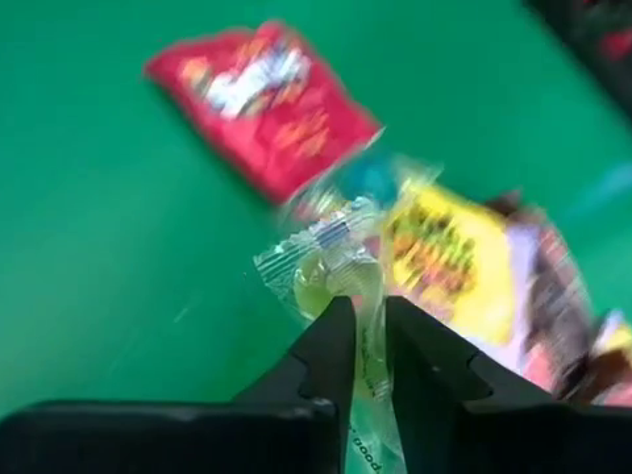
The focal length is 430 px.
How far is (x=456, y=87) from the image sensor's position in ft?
0.916

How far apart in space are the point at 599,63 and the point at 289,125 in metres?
0.414

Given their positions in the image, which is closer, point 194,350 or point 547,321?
point 194,350

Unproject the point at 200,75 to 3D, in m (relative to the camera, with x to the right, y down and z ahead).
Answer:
(-0.043, -0.060, 0.159)

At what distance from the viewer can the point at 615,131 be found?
0.421m

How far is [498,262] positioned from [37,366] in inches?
6.50

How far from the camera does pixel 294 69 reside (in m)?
0.190

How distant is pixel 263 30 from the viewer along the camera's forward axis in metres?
0.193

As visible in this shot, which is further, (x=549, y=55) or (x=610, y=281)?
(x=549, y=55)

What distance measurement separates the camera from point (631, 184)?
383 millimetres

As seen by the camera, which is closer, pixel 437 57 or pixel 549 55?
pixel 437 57

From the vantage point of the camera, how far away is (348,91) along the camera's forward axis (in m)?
0.214

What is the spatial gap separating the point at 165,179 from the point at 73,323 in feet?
0.175

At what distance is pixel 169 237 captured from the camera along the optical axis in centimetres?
13.3

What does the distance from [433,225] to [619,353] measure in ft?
0.381

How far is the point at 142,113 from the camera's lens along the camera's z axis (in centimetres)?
14.6

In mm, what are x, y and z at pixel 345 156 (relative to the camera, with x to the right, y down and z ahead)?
(13, -35, 185)

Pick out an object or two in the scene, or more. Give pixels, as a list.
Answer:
- clear-wrapped candy (329, 257)
